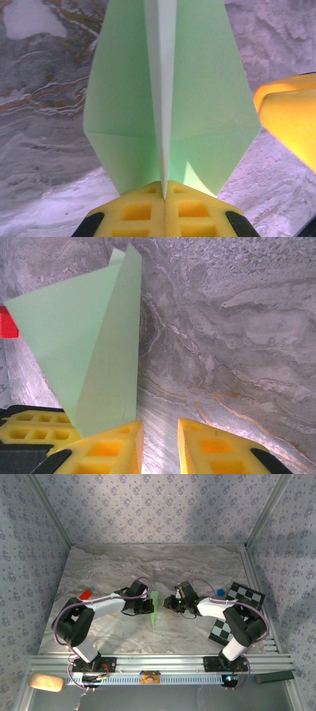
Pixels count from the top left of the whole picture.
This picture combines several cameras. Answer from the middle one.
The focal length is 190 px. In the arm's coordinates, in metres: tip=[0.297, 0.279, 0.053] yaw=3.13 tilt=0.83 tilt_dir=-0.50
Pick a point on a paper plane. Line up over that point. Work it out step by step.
Paper plane: pixel (94, 350)
Where the gripper would land: (201, 408)
Offset right in the image ≈ -0.045 m
Offset up in the image ≈ 0.036 m
Image right, in the arm's axes = (cos(yaw), sin(yaw)) = (cos(3.13), sin(3.13)) = (-1.000, 0.012)
Image up, in the arm's axes = (-sin(yaw), cos(yaw)) = (-0.012, -1.000)
Move = offset right × image right + offset up × image up = -0.045 × (-1.000, 0.012) + 0.036 × (-0.012, -1.000) = (0.045, -0.037) m
Goal = tip + move = (0.297, 0.279) + (0.045, -0.037) = (0.342, 0.242) m
Distance to move = √(0.045² + (-0.037)²) = 0.058 m
Lined up before the move (within 0.02 m)? 0.058 ≥ 0.02, so no
